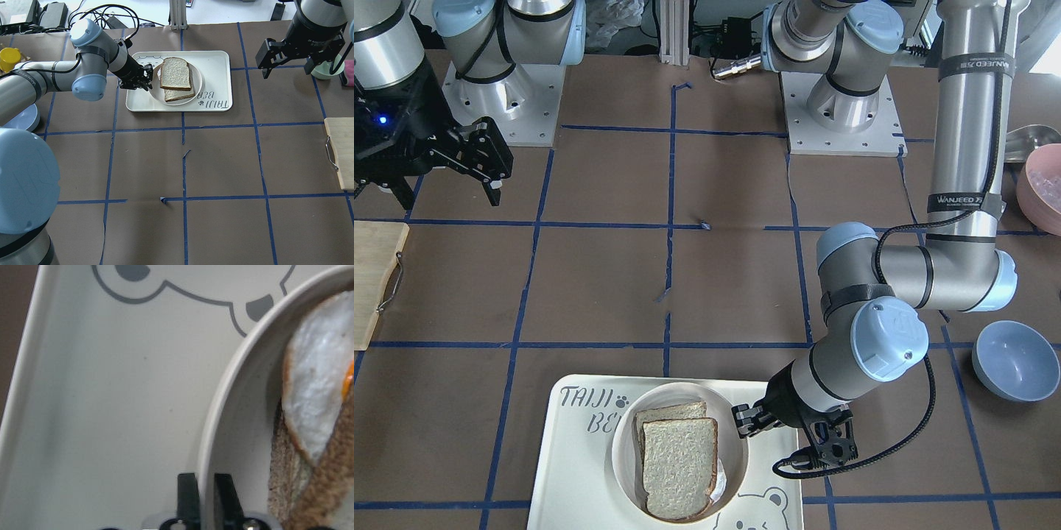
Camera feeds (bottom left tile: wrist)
Query: How far does the camera sit from the fried egg @ 324,366?
Result: 153 mm
Query: How much lateral travel brings the tool tip in line with the fried egg @ 324,366?
Result: right by 49 mm
